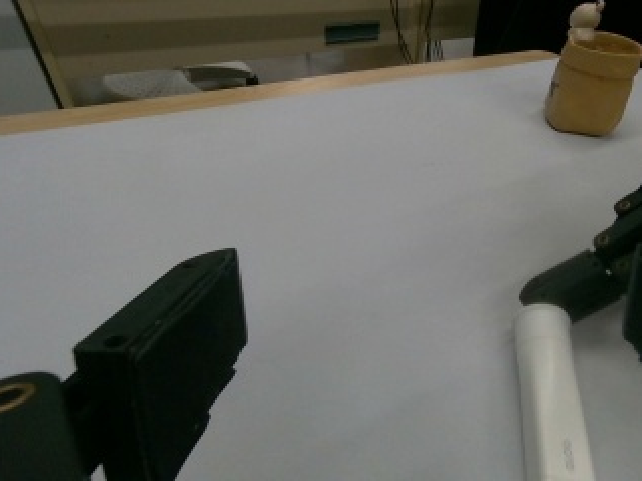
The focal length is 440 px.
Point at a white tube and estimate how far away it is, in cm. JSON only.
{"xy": [558, 461], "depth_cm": 15.2}
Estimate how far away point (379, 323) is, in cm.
22.2
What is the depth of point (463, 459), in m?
0.171
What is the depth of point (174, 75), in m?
1.709
